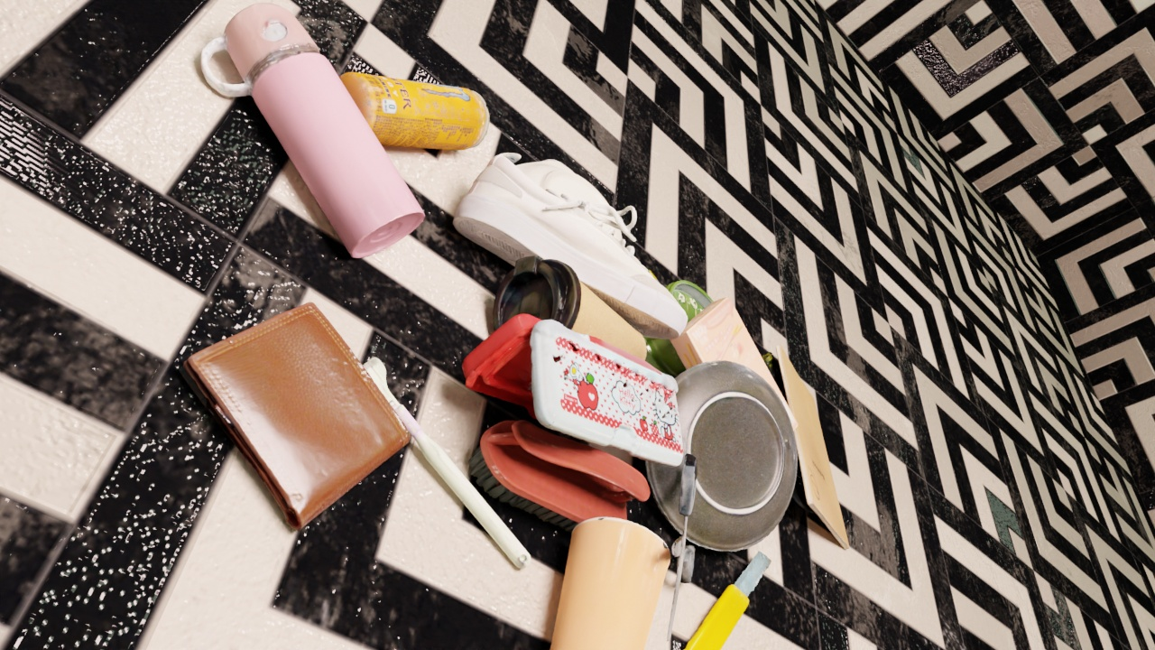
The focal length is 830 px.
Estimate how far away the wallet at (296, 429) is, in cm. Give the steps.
Edge pixels: (243, 330), (354, 487)
Actual size across the line of sight ≈ 12.3 cm
Apparent size = √((354 - 243)² + (487 - 330)²) = 192 px
Depth = focal length × actual size / apparent size = 830 × 12.3 / 192 = 53.2 cm
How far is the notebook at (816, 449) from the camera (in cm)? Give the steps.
Edge pixels: (786, 352), (828, 530)
Actual size across the line of sight ≈ 21.6 cm
Apparent size = √((828 - 786)² + (530 - 352)²) = 183 px
Depth = focal length × actual size / apparent size = 830 × 21.6 / 183 = 98.0 cm
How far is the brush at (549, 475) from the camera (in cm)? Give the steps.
Edge pixels: (482, 433), (648, 499)
Actual size across the line of sight ≈ 13.7 cm
Apparent size = √((648 - 482)² + (499 - 433)²) = 179 px
Depth = focal length × actual size / apparent size = 830 × 13.7 / 179 = 63.5 cm
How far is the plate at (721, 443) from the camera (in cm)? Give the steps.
Edge pixels: (723, 361), (725, 552)
Actual size across the line of sight ≈ 17.9 cm
Apparent size = √((725 - 723)² + (552 - 361)²) = 191 px
Depth = focal length × actual size / apparent size = 830 × 17.9 / 191 = 77.8 cm
